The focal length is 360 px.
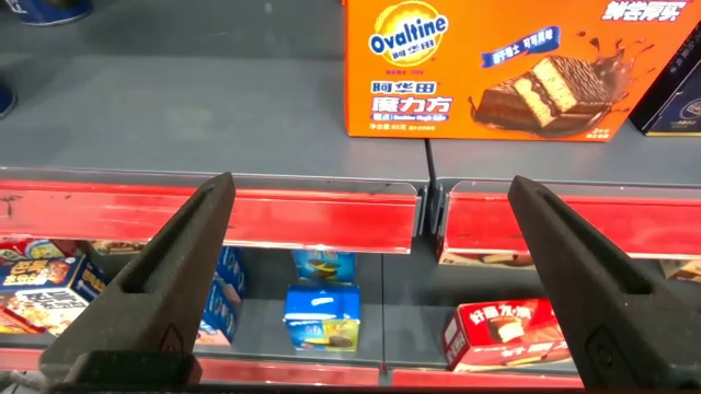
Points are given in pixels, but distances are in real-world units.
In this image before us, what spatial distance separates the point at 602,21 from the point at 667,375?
192 millimetres

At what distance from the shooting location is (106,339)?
0.218 feet

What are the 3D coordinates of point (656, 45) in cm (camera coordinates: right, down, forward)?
(16.9, -8.3, 19.5)

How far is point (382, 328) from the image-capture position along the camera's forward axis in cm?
58.3

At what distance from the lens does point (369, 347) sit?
56.6cm

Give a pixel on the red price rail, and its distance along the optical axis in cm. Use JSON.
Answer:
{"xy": [318, 213], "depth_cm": 23.3}

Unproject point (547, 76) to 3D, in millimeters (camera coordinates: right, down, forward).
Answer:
(119, -72, 212)

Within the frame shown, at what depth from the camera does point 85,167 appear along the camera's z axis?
237 mm

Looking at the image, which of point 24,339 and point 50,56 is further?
point 24,339

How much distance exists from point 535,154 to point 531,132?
0.015 metres

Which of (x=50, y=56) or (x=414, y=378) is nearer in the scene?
(x=50, y=56)

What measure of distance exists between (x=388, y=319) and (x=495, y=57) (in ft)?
1.578

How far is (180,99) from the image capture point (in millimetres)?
282

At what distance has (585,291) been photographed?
0.279 feet

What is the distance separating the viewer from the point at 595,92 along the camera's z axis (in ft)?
0.717

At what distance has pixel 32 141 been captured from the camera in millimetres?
254

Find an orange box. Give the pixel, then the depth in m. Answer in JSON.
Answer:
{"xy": [498, 66], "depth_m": 0.208}

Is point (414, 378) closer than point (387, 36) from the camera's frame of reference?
No

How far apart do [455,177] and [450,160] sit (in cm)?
1.6
